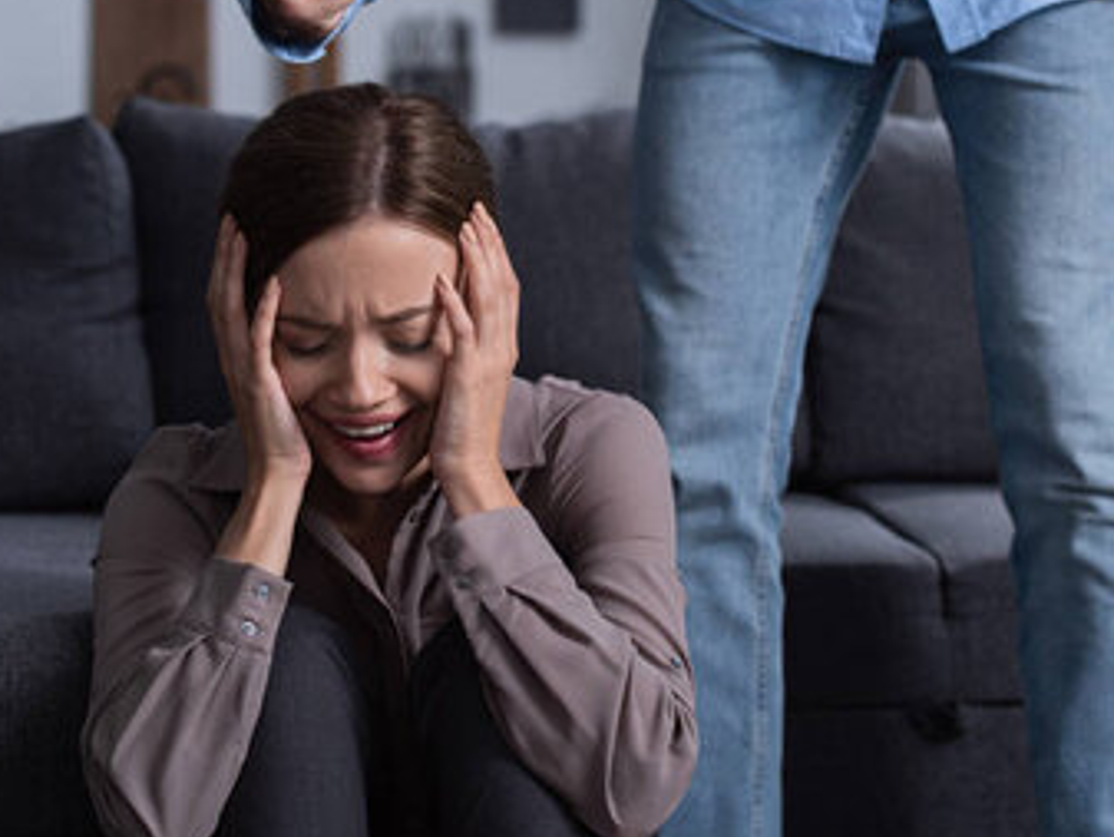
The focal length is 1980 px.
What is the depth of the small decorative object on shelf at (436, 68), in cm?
583.6
